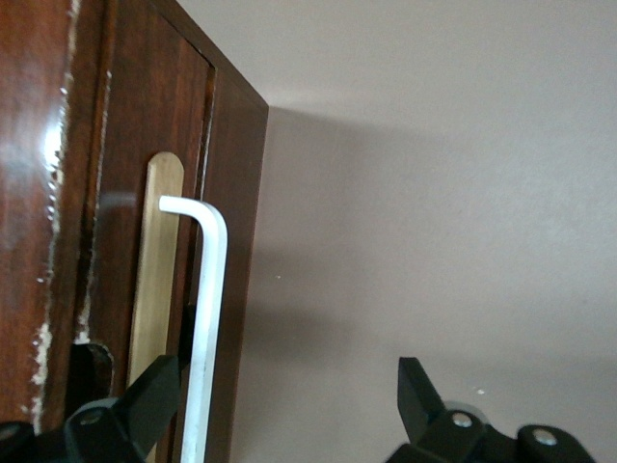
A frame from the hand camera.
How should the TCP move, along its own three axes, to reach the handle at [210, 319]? 37 millimeters to the left, 22 millimeters up, 13 millimeters forward
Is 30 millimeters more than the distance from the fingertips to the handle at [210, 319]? nope
